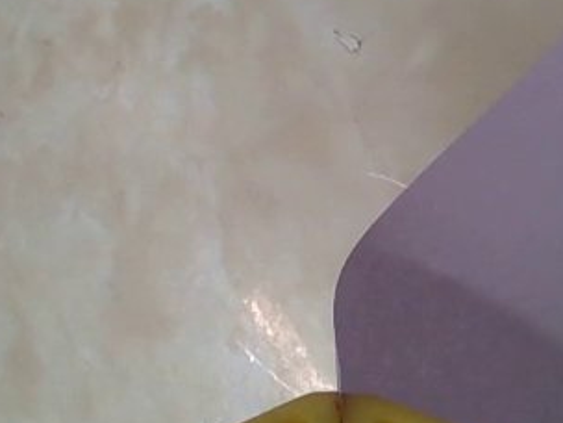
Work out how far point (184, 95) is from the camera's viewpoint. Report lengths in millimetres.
174 mm
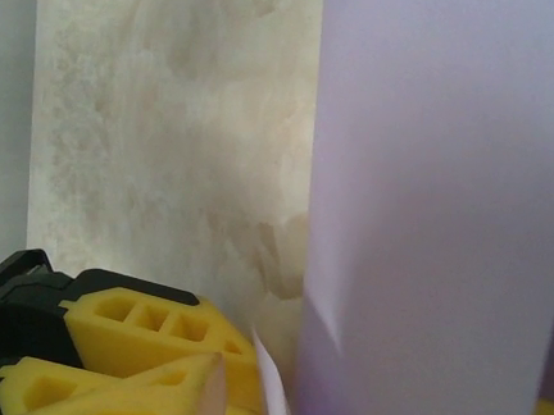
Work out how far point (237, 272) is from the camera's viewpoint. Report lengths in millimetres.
170 mm
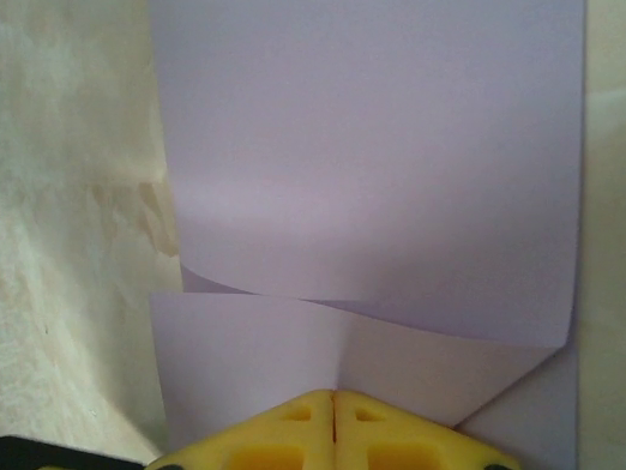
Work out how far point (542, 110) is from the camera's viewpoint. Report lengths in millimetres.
59 mm
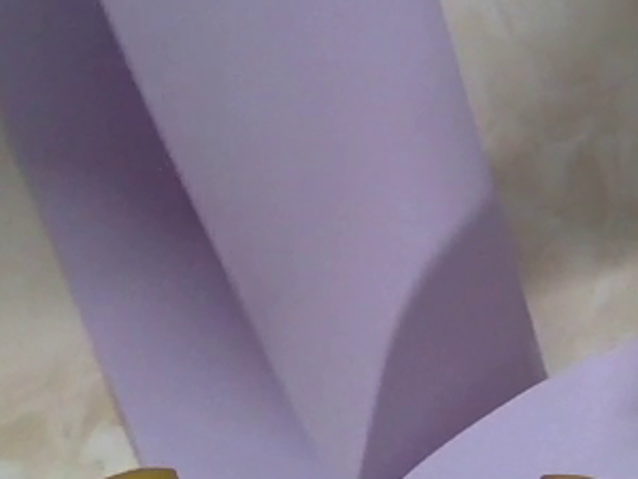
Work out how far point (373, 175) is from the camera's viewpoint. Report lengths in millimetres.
176 mm
